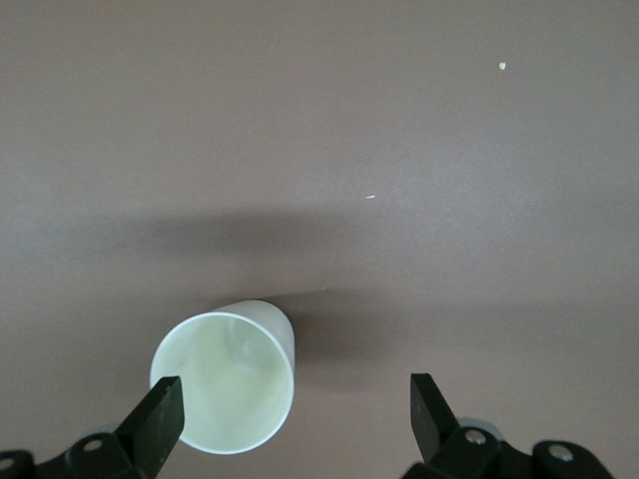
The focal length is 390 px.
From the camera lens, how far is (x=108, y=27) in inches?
10.84

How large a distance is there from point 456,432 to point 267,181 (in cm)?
20.8

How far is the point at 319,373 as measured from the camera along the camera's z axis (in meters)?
0.282

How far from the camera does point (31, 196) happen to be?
11.24 inches

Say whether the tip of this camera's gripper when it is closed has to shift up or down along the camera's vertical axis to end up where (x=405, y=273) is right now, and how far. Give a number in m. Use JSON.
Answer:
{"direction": "up", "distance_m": 0.036}

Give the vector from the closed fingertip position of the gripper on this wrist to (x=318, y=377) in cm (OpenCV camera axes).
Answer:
(0.8, 4.0, 11.8)

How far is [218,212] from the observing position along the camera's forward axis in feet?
0.914

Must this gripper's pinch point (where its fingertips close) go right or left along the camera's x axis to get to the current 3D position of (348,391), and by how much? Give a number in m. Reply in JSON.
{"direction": "right", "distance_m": 0.030}

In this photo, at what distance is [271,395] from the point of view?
24.4 centimetres

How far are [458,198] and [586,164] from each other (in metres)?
0.090

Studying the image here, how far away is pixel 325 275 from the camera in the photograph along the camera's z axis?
0.277 metres

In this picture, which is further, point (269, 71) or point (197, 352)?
point (269, 71)

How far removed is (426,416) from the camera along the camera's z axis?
124mm

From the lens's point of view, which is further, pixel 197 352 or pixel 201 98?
pixel 201 98

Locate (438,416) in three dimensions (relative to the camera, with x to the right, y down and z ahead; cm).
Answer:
(3.5, 5.3, 11.6)

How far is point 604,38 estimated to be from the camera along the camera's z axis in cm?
25.7

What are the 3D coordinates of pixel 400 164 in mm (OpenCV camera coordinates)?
(55, -54, 270)

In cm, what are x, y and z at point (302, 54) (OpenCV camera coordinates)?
(-1.4, -13.1, 26.9)

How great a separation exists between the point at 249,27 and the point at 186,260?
172 millimetres

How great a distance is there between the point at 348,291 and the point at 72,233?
0.210 metres

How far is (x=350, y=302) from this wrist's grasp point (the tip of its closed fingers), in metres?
0.119

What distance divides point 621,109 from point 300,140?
0.220 m

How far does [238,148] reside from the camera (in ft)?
0.903

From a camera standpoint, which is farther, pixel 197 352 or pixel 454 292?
pixel 454 292
